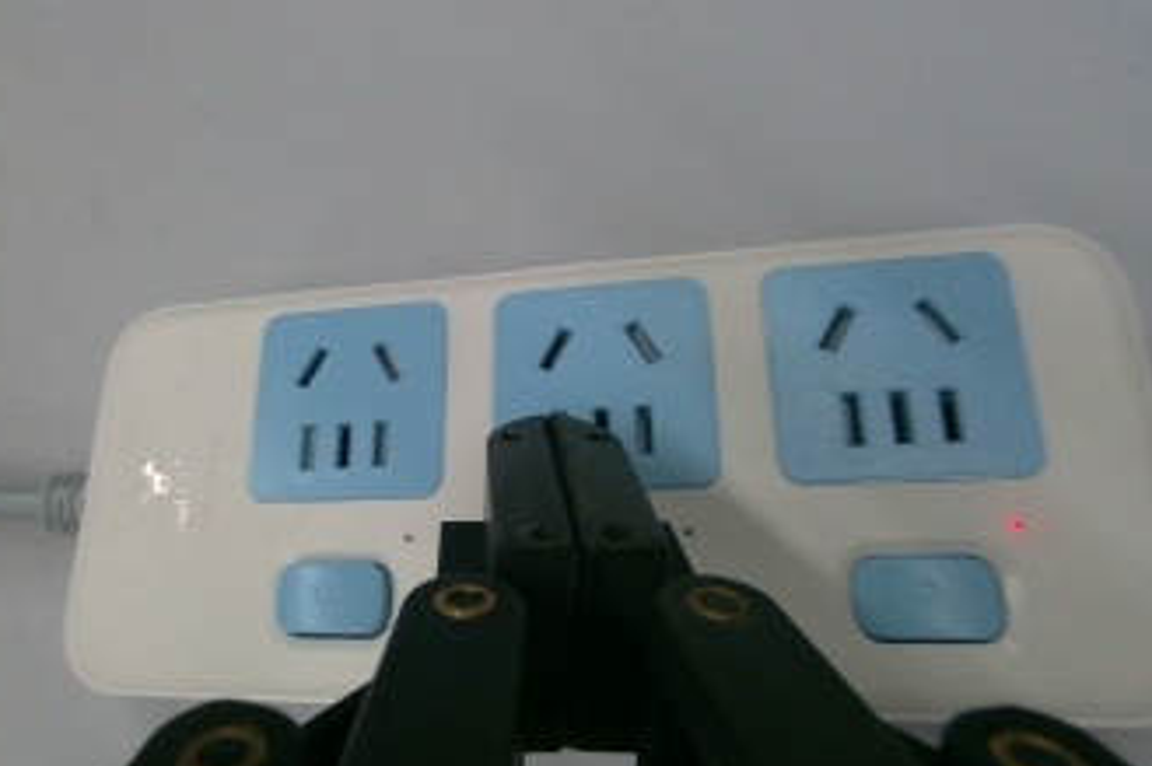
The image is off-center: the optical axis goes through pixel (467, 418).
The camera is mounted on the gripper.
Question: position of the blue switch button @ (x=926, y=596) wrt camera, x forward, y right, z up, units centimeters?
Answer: 10.0, 6.0, -2.3

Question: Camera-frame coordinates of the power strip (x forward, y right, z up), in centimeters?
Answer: 10.8, 5.9, 0.2

